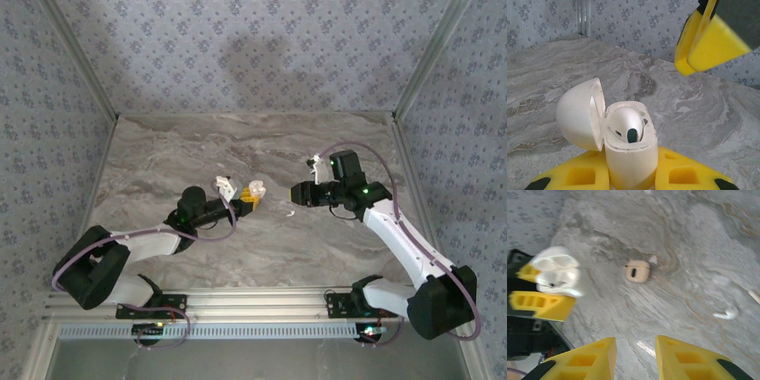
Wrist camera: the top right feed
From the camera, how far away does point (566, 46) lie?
24.66 inches

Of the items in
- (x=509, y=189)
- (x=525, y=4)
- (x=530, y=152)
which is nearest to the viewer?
(x=509, y=189)

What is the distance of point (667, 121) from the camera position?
0.391 m

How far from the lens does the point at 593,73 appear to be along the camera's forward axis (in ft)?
1.667

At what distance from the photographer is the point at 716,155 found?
337 millimetres

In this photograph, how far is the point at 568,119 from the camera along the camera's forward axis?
0.064 m

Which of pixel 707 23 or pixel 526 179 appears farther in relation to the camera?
pixel 526 179

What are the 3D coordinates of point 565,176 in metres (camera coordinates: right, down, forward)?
(-0.022, 0.027, 0.063)

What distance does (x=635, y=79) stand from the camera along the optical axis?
51.3 cm

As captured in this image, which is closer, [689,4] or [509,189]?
[509,189]

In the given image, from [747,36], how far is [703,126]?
0.296m

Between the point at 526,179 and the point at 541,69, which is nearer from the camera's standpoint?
the point at 526,179

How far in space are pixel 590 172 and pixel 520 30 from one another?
25.04 inches

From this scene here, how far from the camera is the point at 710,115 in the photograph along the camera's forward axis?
1.413 ft

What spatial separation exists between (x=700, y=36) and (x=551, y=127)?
0.294 metres

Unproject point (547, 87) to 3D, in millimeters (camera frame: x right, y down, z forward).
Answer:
(-196, -17, 428)

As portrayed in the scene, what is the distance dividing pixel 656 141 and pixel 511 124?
34.2 cm

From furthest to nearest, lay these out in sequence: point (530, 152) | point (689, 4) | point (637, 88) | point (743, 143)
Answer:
point (689, 4)
point (637, 88)
point (743, 143)
point (530, 152)

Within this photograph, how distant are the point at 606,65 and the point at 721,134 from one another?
0.353m

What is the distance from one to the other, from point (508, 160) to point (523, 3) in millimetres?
477

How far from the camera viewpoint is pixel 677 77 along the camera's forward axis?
55.5cm

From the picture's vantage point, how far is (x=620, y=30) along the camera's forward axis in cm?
75.2

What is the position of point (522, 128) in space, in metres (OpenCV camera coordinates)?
(-0.192, 0.058, 0.323)
